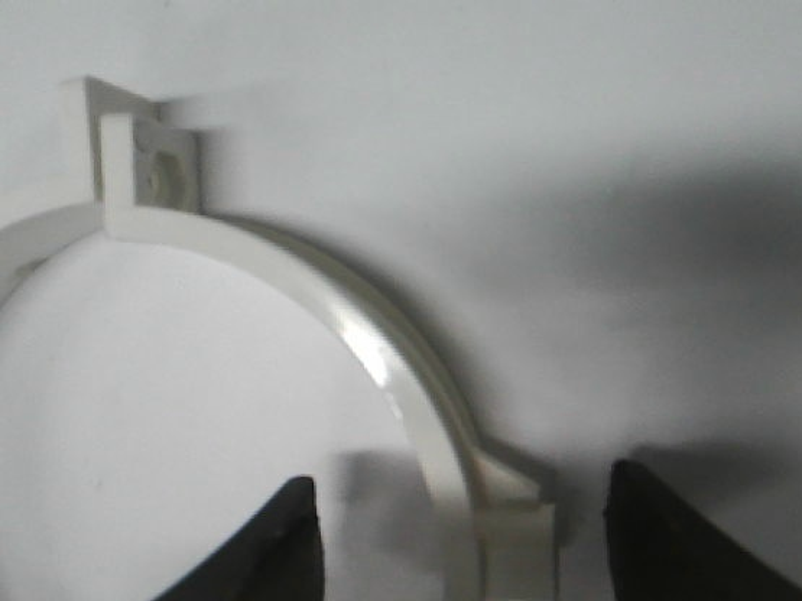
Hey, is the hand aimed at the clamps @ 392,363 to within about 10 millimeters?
No
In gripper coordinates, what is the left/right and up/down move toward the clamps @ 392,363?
14 millimeters to the left / 25 millimeters up
